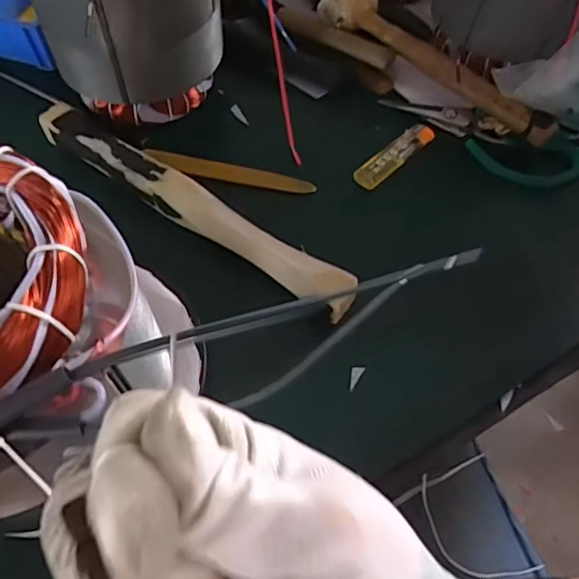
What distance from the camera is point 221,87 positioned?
54.7cm

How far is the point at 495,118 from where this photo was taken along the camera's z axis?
49.2cm

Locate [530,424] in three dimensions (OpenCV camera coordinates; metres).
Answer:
(0.550, 0.308, 1.234)

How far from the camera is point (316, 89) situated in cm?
54.1

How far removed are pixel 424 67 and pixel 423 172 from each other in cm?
14.7

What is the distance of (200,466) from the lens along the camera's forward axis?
0.415 ft

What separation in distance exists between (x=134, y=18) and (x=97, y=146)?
0.355 feet

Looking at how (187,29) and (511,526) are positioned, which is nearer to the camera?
(187,29)

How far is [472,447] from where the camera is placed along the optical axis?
2.060ft

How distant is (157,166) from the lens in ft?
1.468

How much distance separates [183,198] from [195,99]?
6.85 inches

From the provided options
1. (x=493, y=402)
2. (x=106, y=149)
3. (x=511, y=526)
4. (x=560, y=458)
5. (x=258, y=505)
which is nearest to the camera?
(x=258, y=505)

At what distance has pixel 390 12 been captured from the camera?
2.067ft

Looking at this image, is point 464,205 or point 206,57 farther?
point 464,205

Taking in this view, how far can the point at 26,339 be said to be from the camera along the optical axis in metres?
0.188

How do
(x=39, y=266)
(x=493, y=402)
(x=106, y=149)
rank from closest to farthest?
(x=39, y=266), (x=493, y=402), (x=106, y=149)

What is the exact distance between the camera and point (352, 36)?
21.18 inches

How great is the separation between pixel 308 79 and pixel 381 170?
0.149 metres

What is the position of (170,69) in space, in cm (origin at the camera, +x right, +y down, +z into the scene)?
(-10.6, -19.7, 47.6)

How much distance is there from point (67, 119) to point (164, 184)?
0.123 metres

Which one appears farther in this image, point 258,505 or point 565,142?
point 565,142

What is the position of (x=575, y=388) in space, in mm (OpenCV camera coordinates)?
(659, 228, 1254)

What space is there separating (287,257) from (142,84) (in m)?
0.216
